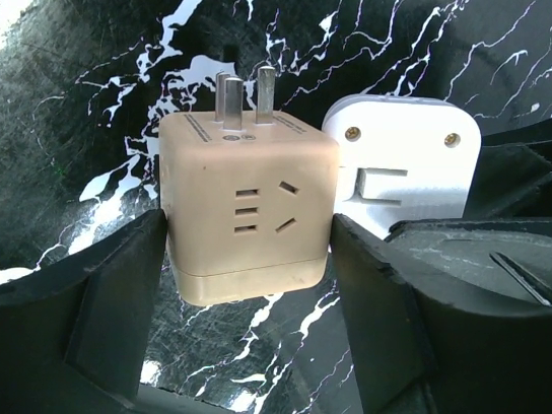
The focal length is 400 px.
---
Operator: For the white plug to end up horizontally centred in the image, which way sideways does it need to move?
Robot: left
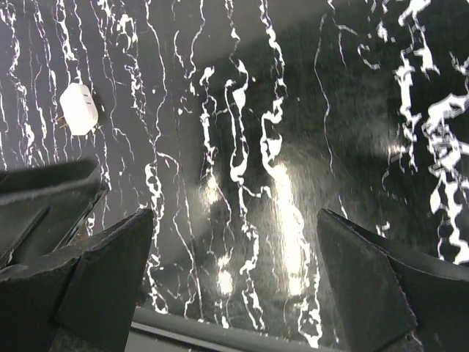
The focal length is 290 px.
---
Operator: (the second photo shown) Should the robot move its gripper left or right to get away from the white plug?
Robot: right
